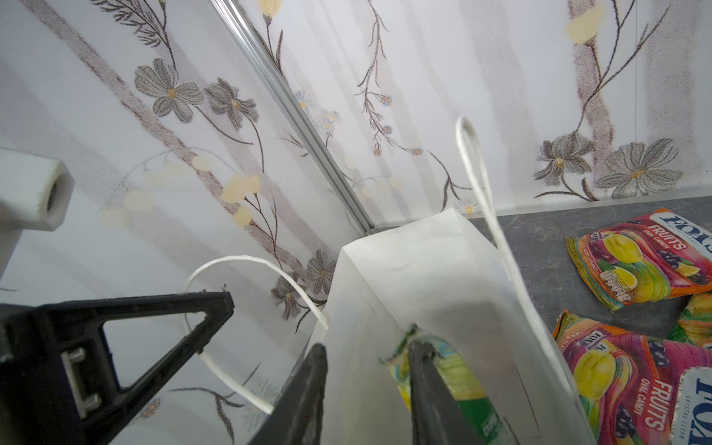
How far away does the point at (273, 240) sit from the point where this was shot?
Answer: approximately 56.7 cm
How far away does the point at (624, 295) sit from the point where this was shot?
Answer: approximately 30.5 cm
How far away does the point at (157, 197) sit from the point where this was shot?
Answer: approximately 42.0 cm
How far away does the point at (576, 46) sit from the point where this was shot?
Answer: approximately 36.4 cm
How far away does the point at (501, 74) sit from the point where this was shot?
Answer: approximately 42.2 cm
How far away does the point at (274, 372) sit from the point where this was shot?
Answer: approximately 52.0 cm
